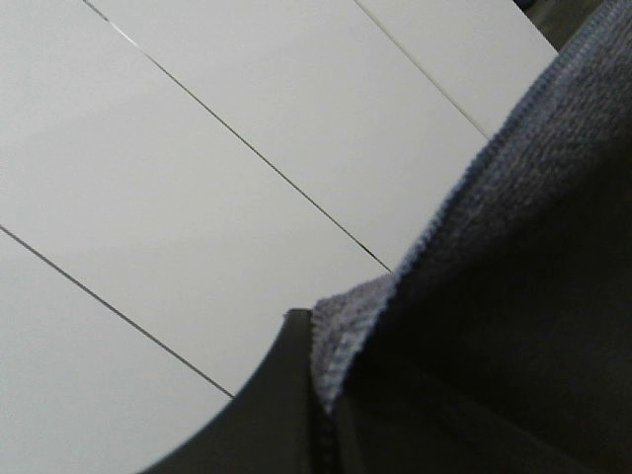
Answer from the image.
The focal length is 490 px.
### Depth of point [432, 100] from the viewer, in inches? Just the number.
45.4

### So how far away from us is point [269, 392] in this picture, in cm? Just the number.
8.0

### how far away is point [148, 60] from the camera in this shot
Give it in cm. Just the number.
93.5

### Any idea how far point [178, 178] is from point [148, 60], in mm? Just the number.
228

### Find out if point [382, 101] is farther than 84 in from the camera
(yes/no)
No.

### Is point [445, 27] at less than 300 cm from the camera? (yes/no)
Yes.

